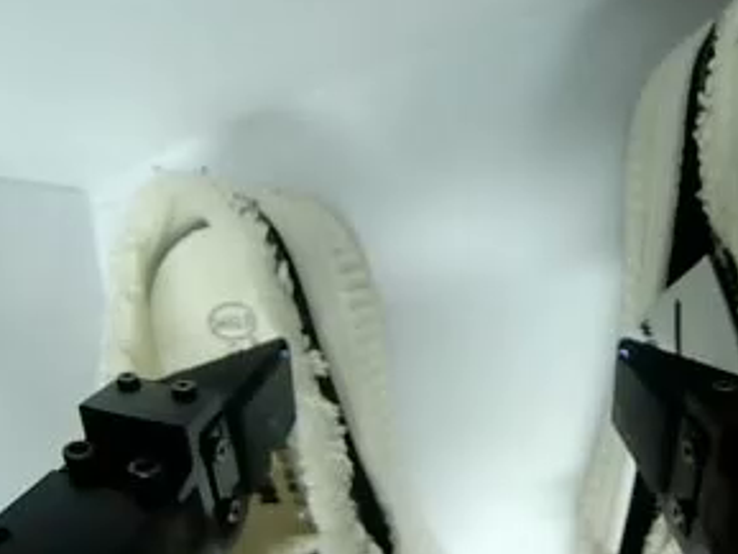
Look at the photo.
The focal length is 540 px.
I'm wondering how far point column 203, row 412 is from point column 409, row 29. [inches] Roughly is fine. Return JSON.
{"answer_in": 5}
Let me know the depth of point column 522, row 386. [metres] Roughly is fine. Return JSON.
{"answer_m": 0.17}
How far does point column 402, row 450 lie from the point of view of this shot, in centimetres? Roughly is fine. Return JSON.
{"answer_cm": 18}
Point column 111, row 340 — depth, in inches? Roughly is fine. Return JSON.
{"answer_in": 6}
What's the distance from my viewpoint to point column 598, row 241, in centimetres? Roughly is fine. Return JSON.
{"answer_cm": 16}
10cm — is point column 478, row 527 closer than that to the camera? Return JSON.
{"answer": false}
